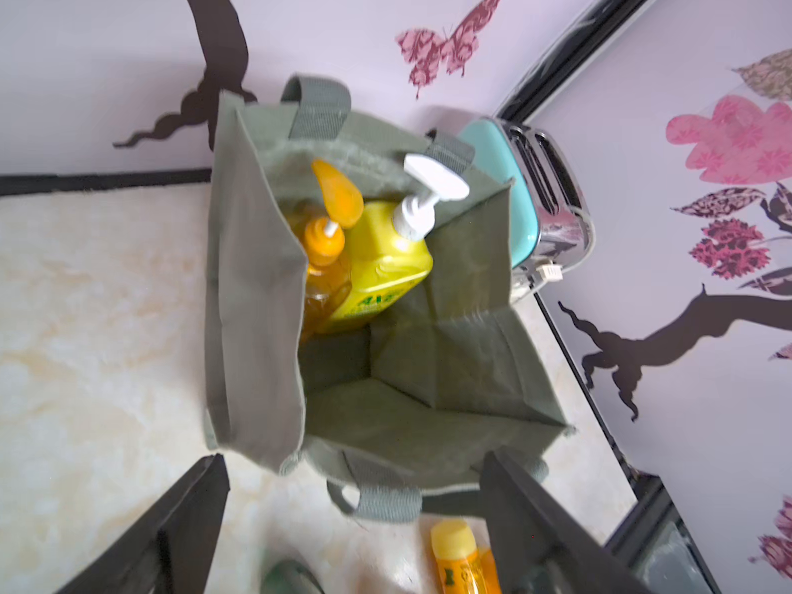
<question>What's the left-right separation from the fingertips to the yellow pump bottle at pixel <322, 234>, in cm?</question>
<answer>2.2 centimeters left</answer>
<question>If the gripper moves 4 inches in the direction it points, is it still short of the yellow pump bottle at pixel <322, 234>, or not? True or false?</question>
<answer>true</answer>
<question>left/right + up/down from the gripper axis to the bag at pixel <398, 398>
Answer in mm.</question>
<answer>60 millimeters right, 220 millimeters down</answer>
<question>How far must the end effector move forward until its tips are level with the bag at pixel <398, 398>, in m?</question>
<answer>0.253 meters</answer>
